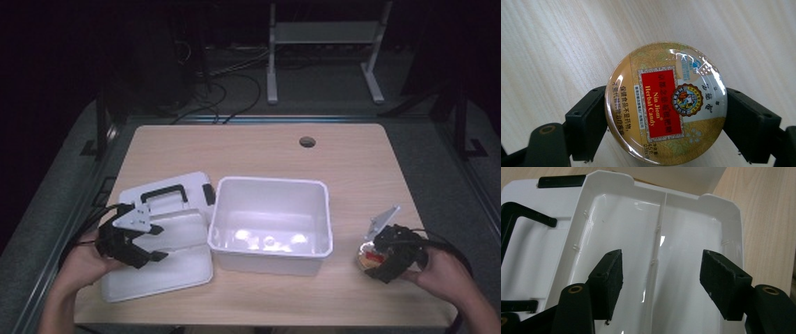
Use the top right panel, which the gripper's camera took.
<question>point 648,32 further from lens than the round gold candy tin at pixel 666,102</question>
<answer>Yep.</answer>
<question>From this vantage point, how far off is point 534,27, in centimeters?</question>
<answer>12.6 centimeters.</answer>
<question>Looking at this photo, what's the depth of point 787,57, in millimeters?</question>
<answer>144 millimeters.</answer>
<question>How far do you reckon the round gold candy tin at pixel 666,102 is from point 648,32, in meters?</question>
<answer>0.078 meters.</answer>
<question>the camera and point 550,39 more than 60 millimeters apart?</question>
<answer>Yep.</answer>
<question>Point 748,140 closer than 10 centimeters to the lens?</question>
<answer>Yep.</answer>
